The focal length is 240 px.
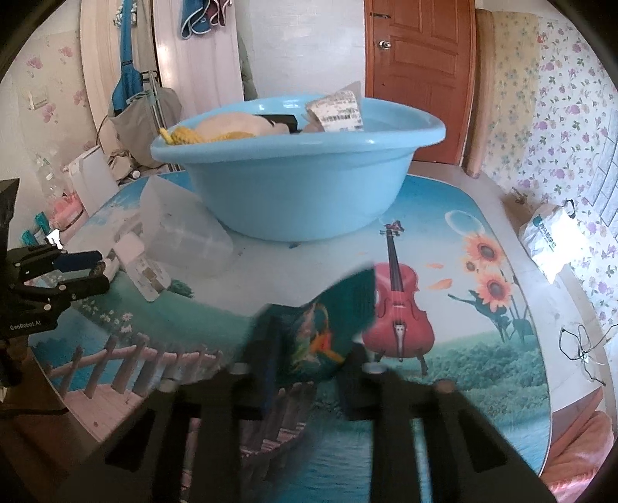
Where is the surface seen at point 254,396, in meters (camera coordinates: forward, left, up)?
(0.067, 0.017, -0.044)

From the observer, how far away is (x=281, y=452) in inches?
3.32

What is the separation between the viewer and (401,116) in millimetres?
201

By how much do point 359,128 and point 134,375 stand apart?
8.42 inches

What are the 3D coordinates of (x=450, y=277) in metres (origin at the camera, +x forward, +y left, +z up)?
(0.155, -0.109, -0.012)

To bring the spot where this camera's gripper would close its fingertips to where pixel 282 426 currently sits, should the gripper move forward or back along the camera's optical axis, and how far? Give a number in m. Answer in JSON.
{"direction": "back", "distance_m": 0.035}

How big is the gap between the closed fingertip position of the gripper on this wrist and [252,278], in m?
0.057

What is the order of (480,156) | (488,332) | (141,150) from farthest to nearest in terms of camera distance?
(480,156)
(141,150)
(488,332)

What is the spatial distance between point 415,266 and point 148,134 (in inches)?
34.57

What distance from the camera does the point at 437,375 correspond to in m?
0.106

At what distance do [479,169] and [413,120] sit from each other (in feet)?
6.066

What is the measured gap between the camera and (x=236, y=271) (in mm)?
169

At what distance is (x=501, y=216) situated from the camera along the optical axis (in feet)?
3.578

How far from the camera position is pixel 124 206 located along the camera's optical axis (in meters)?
0.277

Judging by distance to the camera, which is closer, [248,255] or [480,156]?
[248,255]

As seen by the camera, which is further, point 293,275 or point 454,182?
point 454,182

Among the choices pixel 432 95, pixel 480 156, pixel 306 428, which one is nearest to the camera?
pixel 306 428

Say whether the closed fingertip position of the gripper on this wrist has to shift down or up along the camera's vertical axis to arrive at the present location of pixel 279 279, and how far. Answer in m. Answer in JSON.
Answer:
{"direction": "up", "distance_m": 0.024}

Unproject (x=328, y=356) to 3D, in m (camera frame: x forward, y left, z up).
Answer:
(0.089, -0.009, -0.038)

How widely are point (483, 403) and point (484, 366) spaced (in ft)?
0.080

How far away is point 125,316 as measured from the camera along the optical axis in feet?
0.457

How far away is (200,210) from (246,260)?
53mm

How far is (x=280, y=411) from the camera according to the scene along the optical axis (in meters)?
0.100

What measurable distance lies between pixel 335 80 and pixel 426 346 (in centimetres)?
160.0

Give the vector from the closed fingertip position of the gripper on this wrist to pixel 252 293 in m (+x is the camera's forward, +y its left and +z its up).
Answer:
(0.025, 0.037, 0.015)

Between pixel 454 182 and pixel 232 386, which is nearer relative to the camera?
pixel 232 386

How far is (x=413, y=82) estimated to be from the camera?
1.145m
